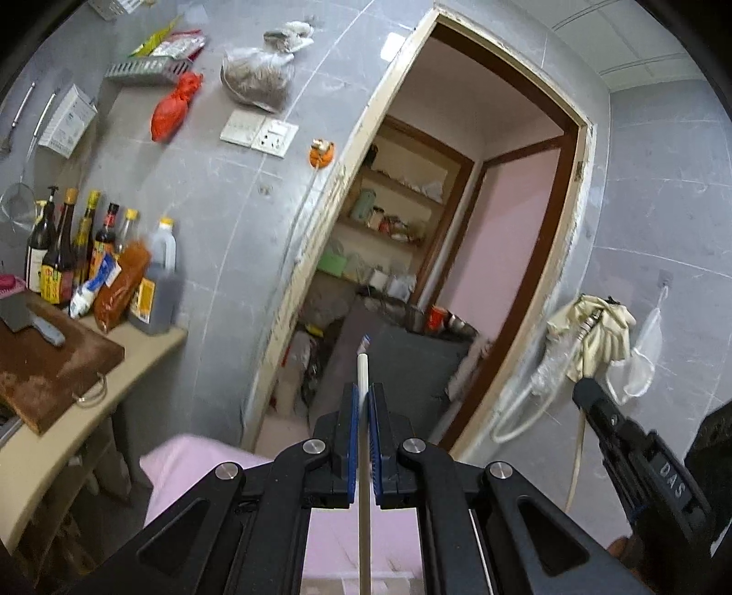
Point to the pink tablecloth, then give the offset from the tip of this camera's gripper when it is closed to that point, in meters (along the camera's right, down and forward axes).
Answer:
[183, 462], offset (-0.228, 0.149, 0.144)

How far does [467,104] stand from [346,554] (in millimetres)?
2218

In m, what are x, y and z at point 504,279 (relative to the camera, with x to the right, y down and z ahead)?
(0.688, -0.190, 1.229)

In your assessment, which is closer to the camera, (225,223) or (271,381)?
(225,223)

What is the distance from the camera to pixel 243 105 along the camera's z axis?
471 millimetres

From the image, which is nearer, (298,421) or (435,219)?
(298,421)

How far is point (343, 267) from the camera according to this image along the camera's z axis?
1796mm

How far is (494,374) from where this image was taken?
0.87 metres

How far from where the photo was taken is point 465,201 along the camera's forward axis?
1804mm

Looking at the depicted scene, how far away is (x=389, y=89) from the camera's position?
53.0cm

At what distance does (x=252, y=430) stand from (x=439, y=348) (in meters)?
0.81

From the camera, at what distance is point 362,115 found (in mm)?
541

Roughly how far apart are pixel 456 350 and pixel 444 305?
0.57 meters

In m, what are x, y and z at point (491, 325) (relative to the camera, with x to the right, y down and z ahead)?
(0.607, 0.030, 1.227)

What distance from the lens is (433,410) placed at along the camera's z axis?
126.0 centimetres

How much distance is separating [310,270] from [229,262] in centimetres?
19.1

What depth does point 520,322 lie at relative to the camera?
83.3 centimetres

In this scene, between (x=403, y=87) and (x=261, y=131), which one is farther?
(x=403, y=87)

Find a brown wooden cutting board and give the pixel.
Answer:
[51, 366]
